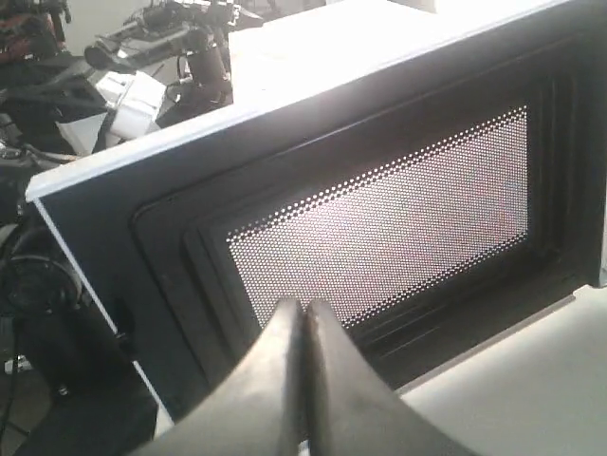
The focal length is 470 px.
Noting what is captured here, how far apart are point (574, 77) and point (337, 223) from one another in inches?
6.72

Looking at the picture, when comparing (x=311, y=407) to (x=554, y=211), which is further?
(x=554, y=211)

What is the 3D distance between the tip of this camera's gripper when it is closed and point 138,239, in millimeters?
140

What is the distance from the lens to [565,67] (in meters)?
0.284

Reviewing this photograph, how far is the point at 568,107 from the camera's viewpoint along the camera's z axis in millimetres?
301

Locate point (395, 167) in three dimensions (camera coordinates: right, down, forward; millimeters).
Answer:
(55, -24, 278)

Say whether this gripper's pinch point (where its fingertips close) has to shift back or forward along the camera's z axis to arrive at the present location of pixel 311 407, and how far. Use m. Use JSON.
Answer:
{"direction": "back", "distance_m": 0.038}

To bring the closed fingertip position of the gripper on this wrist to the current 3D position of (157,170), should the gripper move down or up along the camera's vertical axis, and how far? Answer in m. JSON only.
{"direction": "up", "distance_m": 0.049}

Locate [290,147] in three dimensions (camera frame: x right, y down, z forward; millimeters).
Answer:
(-6, -31, 242)

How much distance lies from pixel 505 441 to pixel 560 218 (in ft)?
0.536

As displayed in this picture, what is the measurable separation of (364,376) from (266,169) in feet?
0.565

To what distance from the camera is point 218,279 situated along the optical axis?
26.5 centimetres

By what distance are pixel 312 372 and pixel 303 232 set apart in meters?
0.190

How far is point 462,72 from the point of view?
258 mm

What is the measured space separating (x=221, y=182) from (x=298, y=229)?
0.191 feet

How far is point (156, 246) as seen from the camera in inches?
9.40

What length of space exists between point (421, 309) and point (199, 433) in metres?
0.310

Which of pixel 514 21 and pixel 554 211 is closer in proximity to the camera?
pixel 514 21

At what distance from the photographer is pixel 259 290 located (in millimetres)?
282

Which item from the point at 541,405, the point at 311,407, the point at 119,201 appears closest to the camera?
the point at 311,407

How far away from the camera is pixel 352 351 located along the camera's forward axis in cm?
9.0

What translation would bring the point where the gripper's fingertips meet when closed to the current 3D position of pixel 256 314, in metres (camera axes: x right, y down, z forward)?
(-0.028, 0.034, 0.168)

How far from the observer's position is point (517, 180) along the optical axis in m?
0.327

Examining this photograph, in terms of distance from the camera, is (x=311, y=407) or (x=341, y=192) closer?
(x=311, y=407)

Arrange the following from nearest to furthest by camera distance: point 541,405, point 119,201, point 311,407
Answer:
point 311,407
point 119,201
point 541,405

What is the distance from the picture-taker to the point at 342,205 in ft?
0.908

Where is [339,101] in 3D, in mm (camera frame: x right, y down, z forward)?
(19, -54, 238)
